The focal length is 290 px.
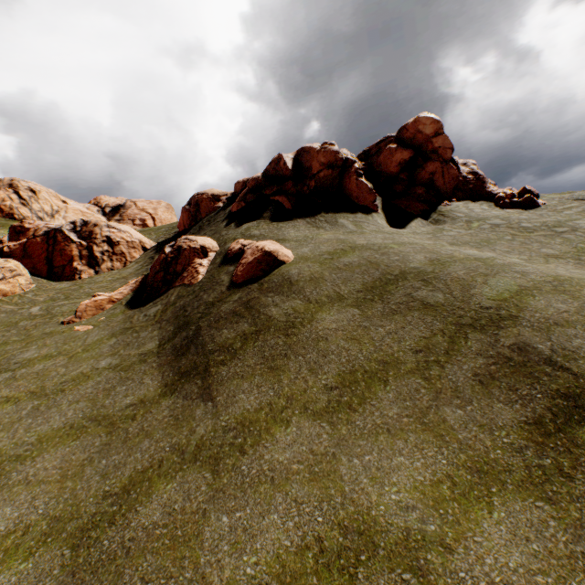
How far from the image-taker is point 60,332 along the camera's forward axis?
54.4 ft

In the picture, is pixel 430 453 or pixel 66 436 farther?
pixel 66 436

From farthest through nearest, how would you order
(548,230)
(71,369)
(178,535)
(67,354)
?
(548,230) > (67,354) > (71,369) > (178,535)

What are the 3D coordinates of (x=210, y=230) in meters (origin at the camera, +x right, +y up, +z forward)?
(-6.56, 4.94, 23.44)

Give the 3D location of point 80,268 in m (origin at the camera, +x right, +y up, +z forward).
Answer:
(-19.22, 2.20, 26.56)

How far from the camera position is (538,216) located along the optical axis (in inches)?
805

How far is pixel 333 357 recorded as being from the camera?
927 cm

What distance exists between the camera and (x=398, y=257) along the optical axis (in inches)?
535

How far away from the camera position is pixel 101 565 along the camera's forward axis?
566cm

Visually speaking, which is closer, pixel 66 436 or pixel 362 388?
pixel 362 388

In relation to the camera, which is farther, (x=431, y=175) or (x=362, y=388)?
(x=431, y=175)

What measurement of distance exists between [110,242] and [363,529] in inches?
1240

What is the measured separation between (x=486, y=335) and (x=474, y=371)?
148 centimetres

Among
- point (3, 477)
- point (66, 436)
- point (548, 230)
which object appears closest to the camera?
point (3, 477)

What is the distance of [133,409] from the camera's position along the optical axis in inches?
375

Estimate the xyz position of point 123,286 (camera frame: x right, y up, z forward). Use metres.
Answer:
(-12.69, 0.45, 22.02)

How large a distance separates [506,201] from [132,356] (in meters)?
28.2

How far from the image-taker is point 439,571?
4801mm

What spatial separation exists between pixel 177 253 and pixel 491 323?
661 inches

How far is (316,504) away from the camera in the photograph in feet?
19.5

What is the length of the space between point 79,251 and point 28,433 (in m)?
22.6

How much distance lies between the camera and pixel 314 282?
12.4m

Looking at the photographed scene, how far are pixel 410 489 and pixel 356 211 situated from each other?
18023 mm
